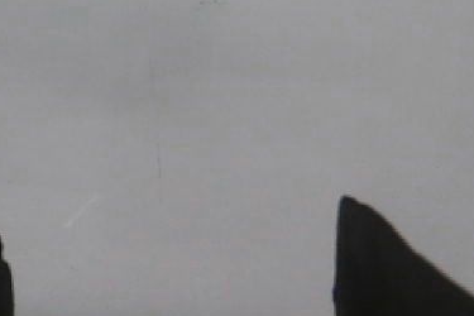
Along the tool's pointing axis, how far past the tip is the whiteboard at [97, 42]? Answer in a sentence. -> The whiteboard at [97, 42] lies ahead of the gripper tips, along the gripper axis, by 21.9 centimetres.
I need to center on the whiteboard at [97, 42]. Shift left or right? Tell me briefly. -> Measured against the claw, the whiteboard at [97, 42] lies left.
